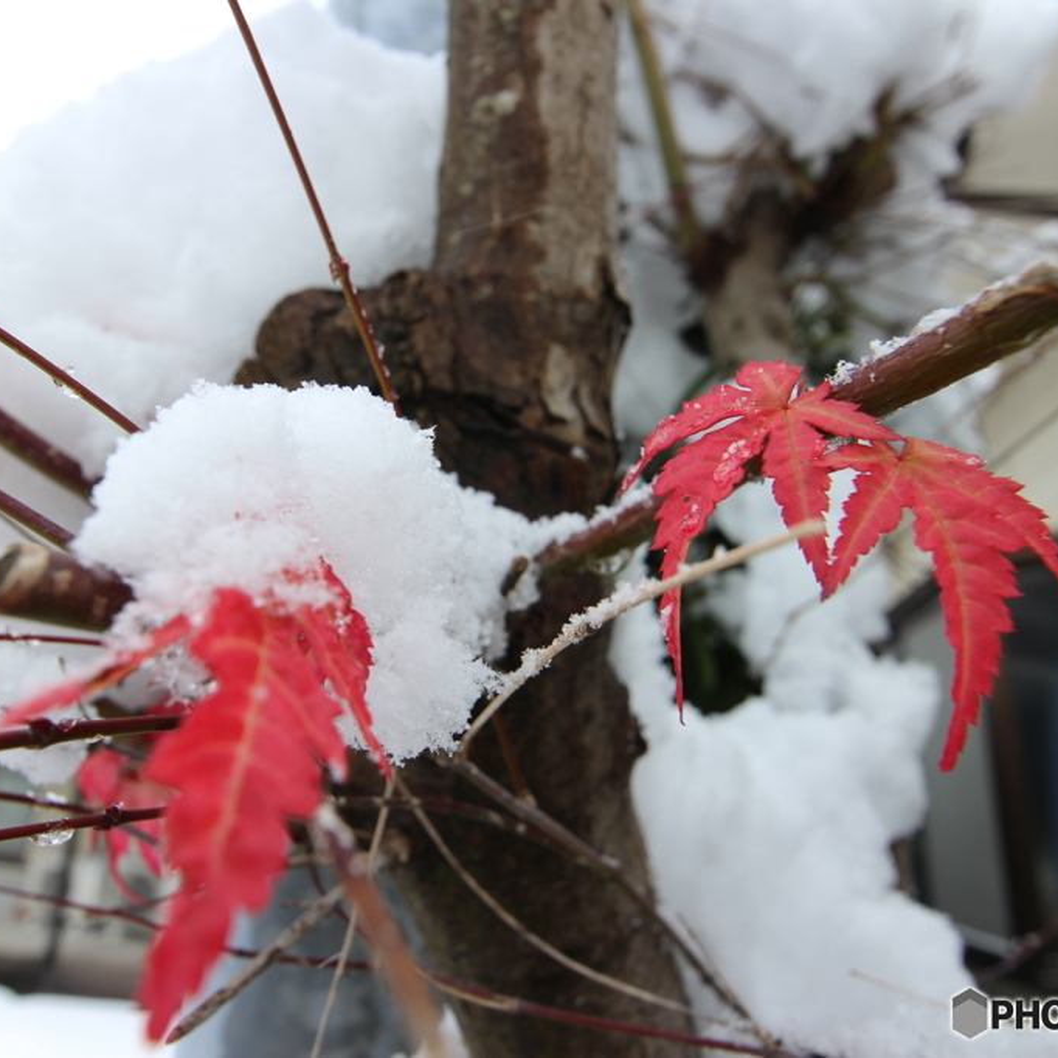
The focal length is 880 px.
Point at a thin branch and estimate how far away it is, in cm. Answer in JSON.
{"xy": [886, 385], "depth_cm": 16.1}
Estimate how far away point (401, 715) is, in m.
0.151
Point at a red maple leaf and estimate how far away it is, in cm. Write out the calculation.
Pixel: (233, 759)
Edges: (148, 1032), (323, 565)
Apparent size = √((323 − 148)² + (1032 − 565)²) = 499 px
Actual size ≈ 5.6 cm
Depth = focal length × actual size / apparent size = 880 × 5.6 / 499 = 9.9 cm
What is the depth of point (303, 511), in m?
0.139
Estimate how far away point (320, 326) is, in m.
0.234
